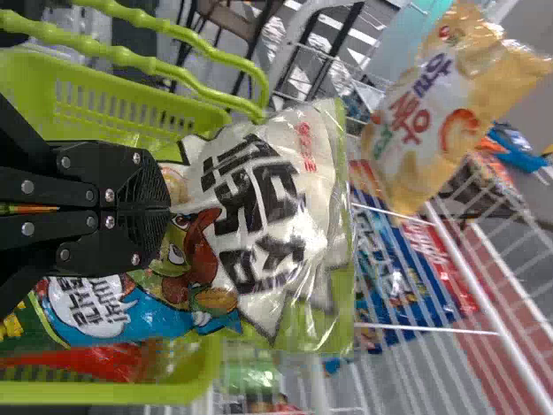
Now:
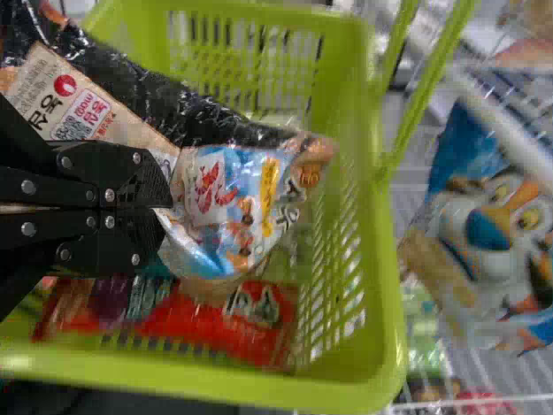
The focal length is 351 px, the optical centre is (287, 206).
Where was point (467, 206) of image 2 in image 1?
hidden
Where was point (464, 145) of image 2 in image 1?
hidden
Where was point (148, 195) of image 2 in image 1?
on the gripper
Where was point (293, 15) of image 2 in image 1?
[190, 109]
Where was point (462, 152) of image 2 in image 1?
hidden
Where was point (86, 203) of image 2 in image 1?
on the gripper
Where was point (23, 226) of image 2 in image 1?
on the gripper
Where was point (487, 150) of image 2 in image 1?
hidden
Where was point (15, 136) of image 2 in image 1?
on the gripper
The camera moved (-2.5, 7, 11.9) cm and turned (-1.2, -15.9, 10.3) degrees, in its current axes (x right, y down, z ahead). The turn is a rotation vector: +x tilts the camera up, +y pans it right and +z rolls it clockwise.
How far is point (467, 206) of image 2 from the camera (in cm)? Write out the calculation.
Same point in image 1: hidden, so can't triangulate
Depth ≈ 38.1 cm
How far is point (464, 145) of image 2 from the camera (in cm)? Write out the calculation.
Same point in image 1: hidden, so can't triangulate
Depth ≈ 38.9 cm
